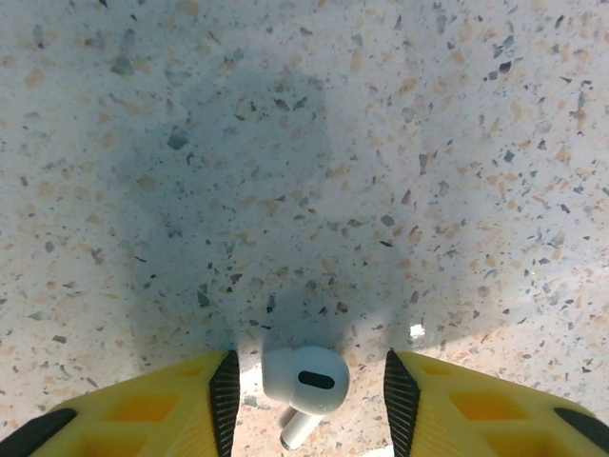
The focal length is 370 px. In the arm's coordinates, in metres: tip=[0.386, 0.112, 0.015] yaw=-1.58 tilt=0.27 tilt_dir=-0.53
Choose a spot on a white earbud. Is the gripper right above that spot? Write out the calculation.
White earbud: pixel (304, 374)
Spot straight below the gripper: (311, 370)
Offset right in the picture ≈ -0.002 m
Offset up in the picture ≈ 0.004 m
Picture right, in the arm's axes = (cos(yaw), sin(yaw)) = (cos(-1.58), sin(-1.58)) = (-0.009, -1.000)
Picture up, in the arm's axes = (-sin(yaw), cos(yaw)) = (1.000, -0.009)
Move = offset right · picture right + offset up · picture up = -0.002 · (-0.009, -1.000) + 0.004 · (1.000, -0.009) = (0.004, 0.002) m
Target = tip + move = (0.386, 0.112) + (0.004, 0.002) = (0.390, 0.114) m
Length of the move = √(0.004² + 0.002²) = 0.004 m
Lined up (within 0.02 m)? 0.004 < 0.02, so yes
